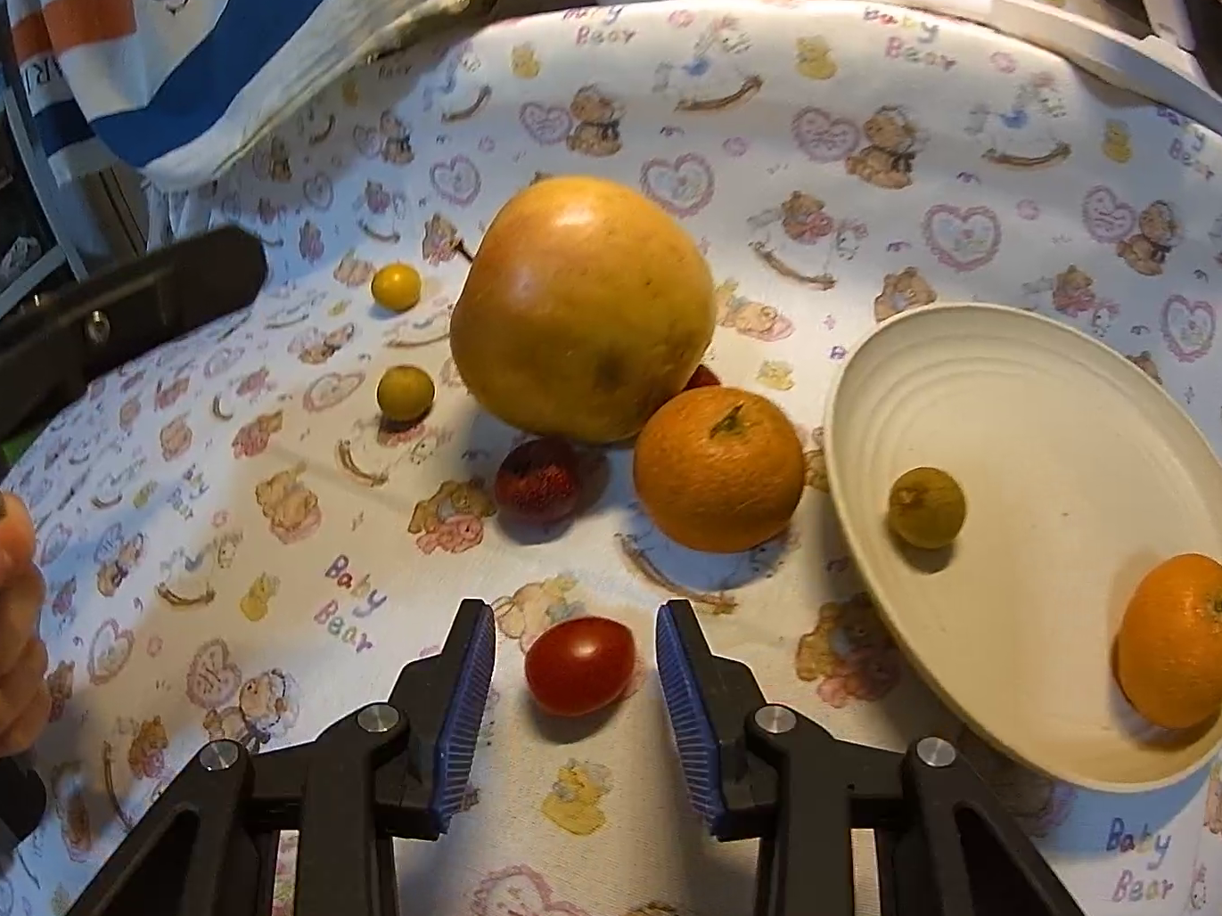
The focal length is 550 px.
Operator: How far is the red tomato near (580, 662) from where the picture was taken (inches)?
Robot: 4.8in
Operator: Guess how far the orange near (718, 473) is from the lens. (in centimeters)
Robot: 13.5cm
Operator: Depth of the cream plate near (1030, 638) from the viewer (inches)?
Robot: 4.4in
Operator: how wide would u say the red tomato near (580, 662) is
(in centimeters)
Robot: 2.7cm
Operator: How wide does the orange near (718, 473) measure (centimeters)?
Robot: 4.7cm
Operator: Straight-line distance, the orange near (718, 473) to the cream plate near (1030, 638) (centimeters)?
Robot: 10.8cm
